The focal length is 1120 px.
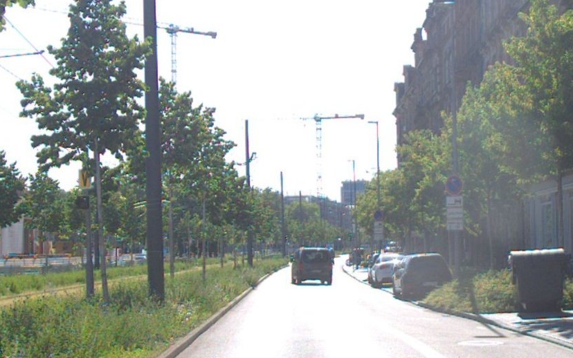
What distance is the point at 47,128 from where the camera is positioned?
1889cm

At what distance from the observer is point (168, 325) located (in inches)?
765

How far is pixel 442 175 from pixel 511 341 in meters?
20.5

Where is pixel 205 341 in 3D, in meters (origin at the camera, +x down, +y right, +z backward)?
(2.69, -1.41, -19.34)

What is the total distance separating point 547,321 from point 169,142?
34.7ft

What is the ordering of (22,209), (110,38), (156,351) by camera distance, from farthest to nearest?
(22,209), (110,38), (156,351)

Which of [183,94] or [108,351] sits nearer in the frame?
[108,351]

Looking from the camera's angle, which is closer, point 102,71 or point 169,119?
point 102,71

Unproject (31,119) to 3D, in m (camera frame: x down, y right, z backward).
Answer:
(-0.94, -4.29, -19.02)

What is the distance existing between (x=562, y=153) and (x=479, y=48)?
128ft

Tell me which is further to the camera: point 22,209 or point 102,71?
point 22,209

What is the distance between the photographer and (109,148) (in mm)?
18546

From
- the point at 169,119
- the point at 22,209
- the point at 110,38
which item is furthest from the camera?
the point at 22,209

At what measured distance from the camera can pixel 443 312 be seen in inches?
1157

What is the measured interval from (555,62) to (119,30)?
13.9 meters

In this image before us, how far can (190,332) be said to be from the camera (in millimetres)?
20220

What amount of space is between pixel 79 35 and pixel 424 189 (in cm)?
3125

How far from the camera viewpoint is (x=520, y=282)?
1036 inches

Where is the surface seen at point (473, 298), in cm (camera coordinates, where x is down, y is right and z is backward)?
(289, 478, -2830)

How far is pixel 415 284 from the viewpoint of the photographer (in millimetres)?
37482

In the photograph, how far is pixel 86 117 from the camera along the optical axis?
738 inches

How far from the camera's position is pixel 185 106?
28.8 m

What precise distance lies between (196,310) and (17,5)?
14231 millimetres
